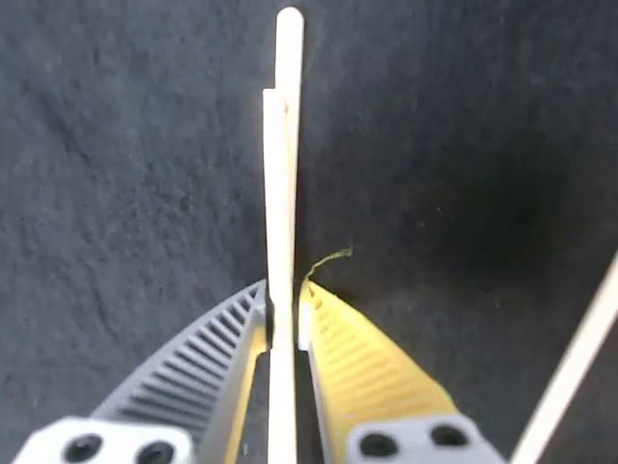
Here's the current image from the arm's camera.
* **point column 52, row 107 z distance from camera:** 4.8 inches
* **point column 55, row 183 z distance from camera:** 5.1 inches
* **point column 238, row 85 z distance from camera:** 4.7 inches
